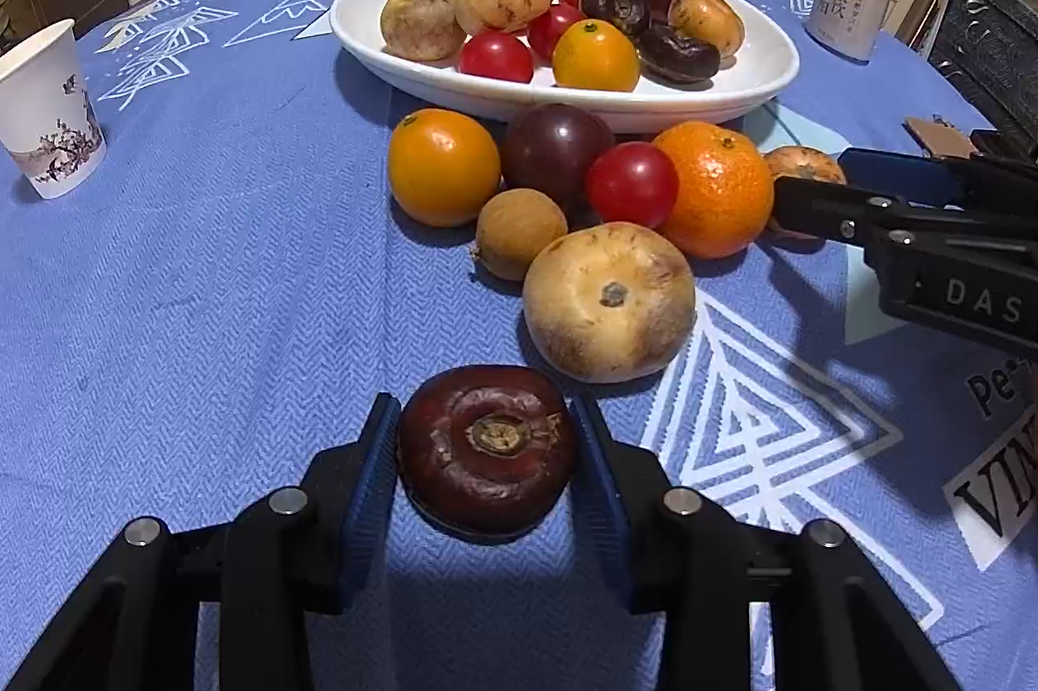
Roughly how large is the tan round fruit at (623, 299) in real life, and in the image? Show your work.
Real size ≈ 4.5 cm
Opposite edges: (527, 325), (693, 281)
Size in pixels = √((693 - 527)² + (325 - 281)²) = 172 px
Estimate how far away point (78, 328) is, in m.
0.143
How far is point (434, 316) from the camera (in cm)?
14.9
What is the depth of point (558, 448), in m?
0.105
